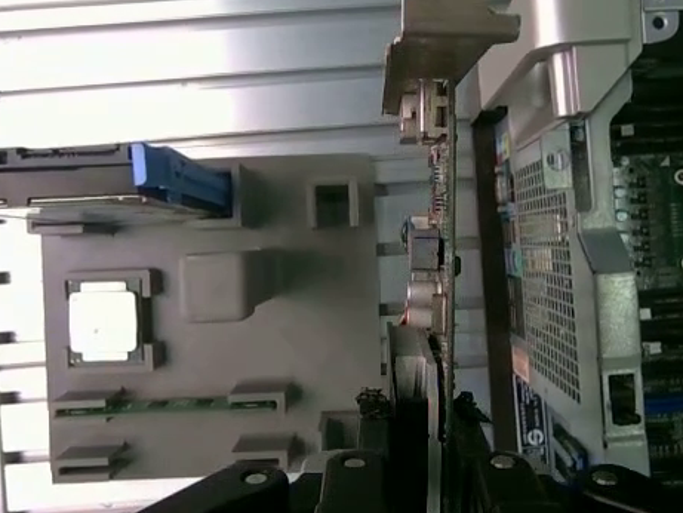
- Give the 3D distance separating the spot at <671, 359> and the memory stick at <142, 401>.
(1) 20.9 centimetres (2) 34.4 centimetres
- 2
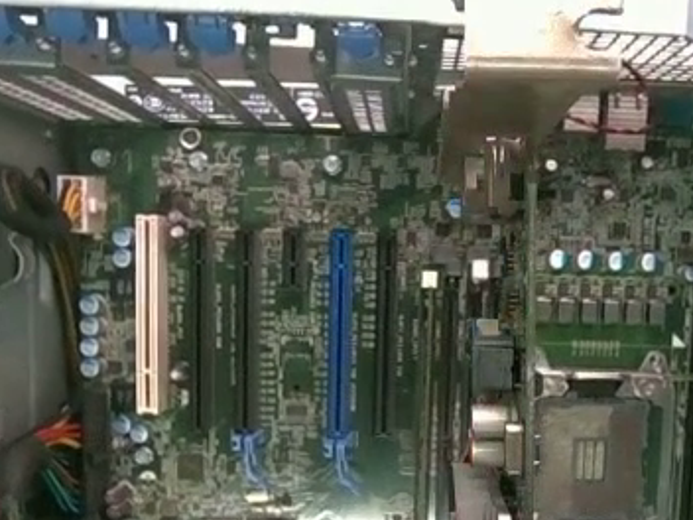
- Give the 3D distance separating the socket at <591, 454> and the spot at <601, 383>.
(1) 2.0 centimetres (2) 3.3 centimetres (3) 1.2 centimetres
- 2
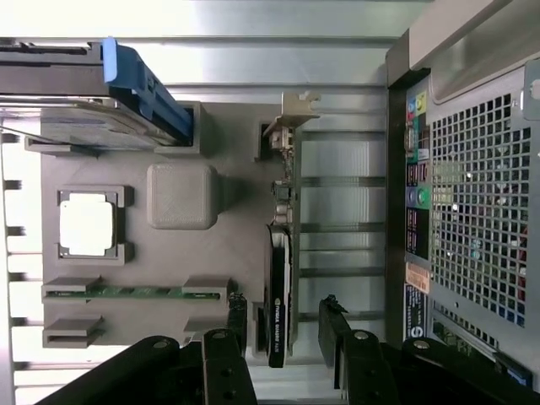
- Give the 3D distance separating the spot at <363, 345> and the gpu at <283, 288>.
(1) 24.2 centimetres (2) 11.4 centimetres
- 2
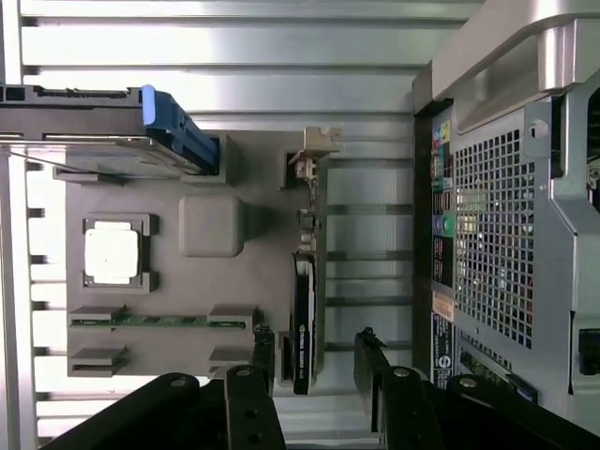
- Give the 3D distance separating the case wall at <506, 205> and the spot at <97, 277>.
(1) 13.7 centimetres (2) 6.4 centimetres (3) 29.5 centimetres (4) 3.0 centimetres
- 3
